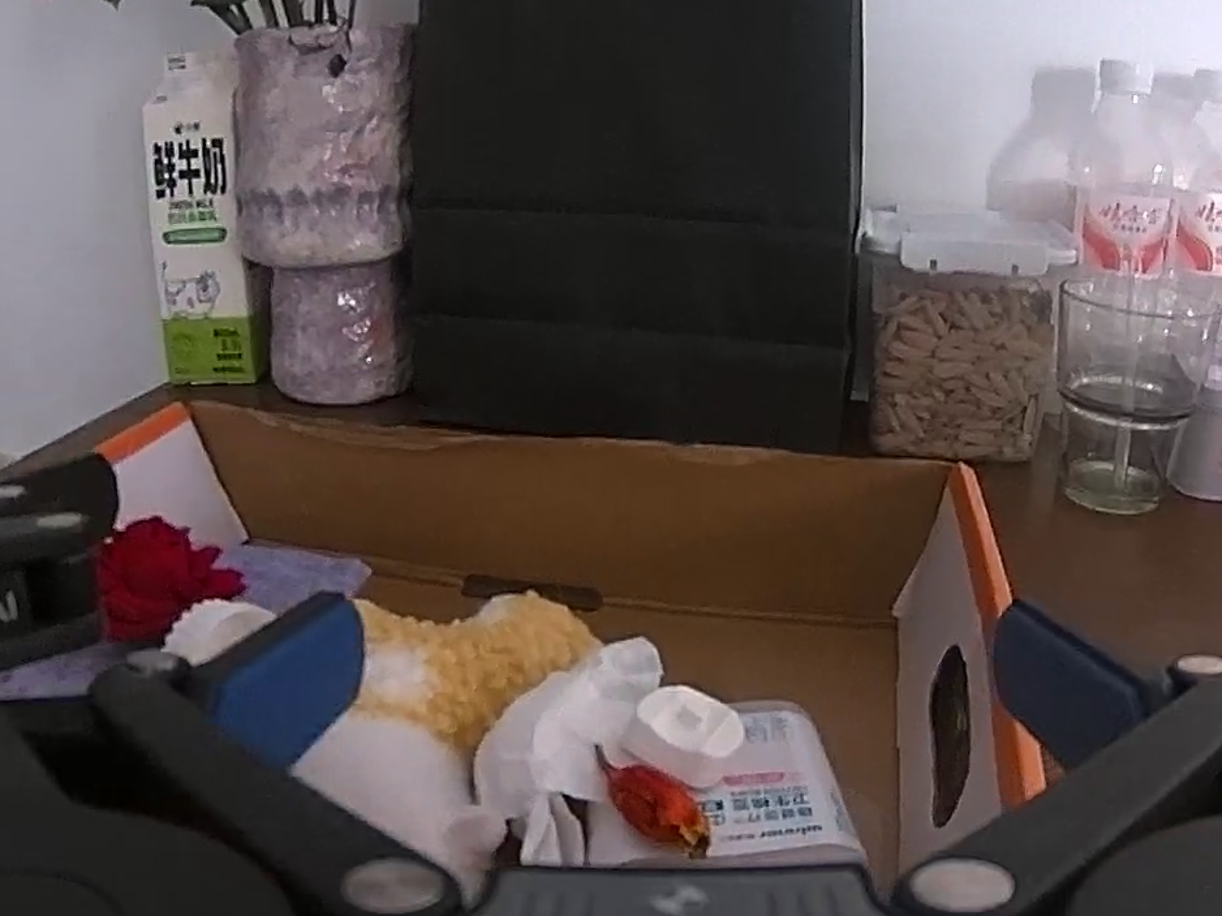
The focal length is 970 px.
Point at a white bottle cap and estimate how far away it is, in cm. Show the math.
Pixel: (682, 729)
Edge pixels: (636, 710), (731, 756)
Apparent span = √((731 - 636)² + (756 - 710)²) = 106 px
Actual span ≈ 2.6 cm
Depth = focal length × actual span / apparent span = 970 × 2.6 / 106 = 23.8 cm
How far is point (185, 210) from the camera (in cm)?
60.6
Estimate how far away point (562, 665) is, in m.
0.266
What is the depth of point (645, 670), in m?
0.249
